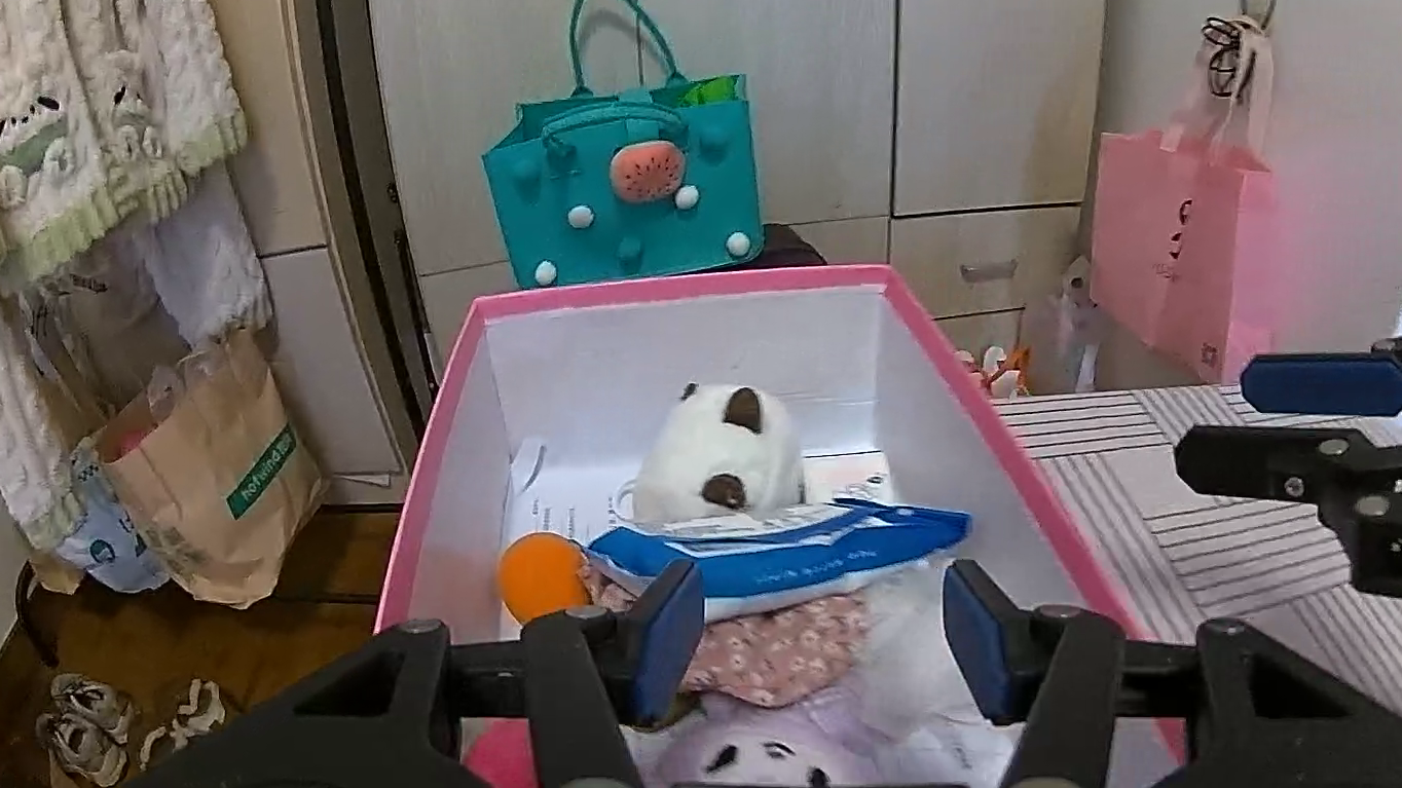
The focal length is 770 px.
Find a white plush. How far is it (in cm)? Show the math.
Pixel: (720, 447)
Endpoints: (646, 456), (799, 444)
Span in pixels = sqrt((799 - 646)^2 + (456 - 444)^2) = 153 px
Real span ≈ 6.7 cm
Depth = focal length * real span / span in pixels = 770 * 6.7 / 153 = 33.7 cm
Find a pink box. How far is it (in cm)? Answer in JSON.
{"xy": [694, 283], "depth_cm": 35.8}
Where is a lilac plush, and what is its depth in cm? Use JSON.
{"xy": [766, 755], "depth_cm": 22.6}
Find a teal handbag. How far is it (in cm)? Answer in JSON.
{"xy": [627, 175], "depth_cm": 77.1}
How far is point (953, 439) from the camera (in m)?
0.306
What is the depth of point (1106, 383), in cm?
116.7
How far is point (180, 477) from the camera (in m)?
0.769
